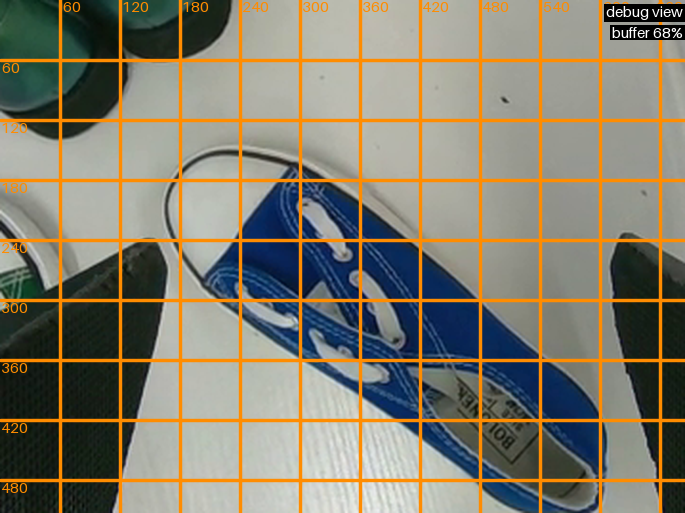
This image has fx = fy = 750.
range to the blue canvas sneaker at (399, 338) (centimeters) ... 32.7
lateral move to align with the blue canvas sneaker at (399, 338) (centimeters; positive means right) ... 0.6
